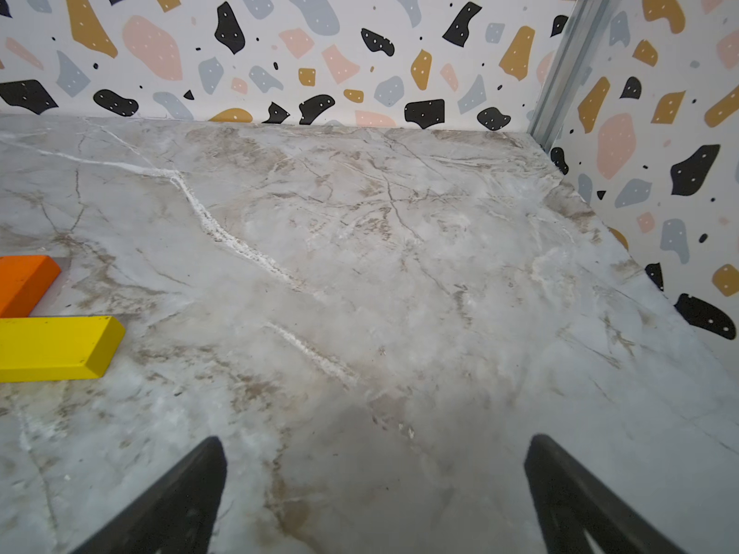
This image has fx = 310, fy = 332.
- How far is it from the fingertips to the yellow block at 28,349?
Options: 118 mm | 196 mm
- 196 mm
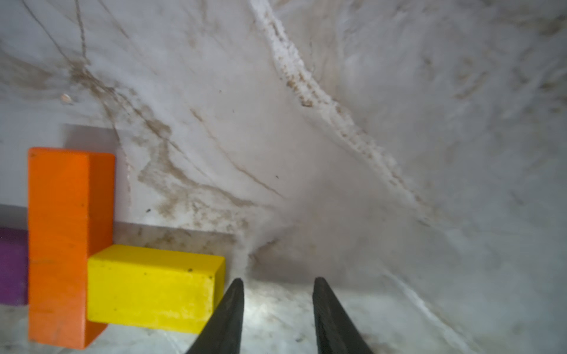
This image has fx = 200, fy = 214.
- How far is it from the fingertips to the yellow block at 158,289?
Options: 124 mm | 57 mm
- 57 mm
